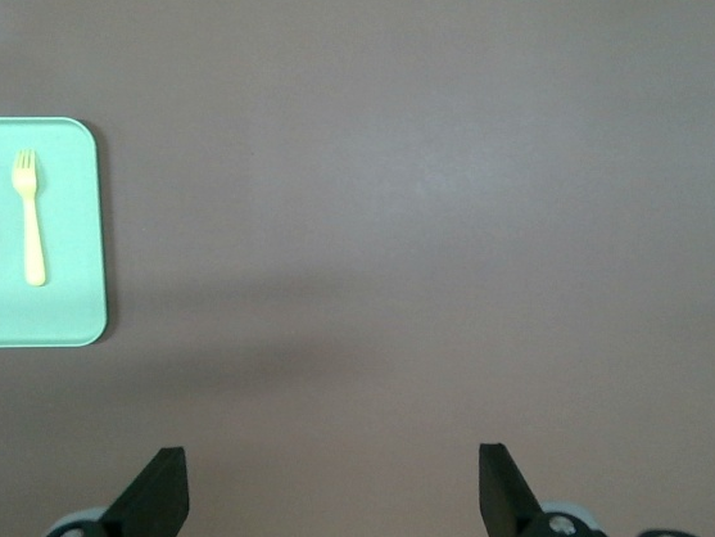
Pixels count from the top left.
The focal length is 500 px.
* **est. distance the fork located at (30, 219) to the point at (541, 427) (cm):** 66.3
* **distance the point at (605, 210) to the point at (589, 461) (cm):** 31.6
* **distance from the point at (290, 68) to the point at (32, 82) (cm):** 29.5
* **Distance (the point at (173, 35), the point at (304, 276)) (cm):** 31.3
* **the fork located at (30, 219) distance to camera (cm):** 58.1
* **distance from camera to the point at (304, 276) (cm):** 59.3
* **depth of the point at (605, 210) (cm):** 58.8
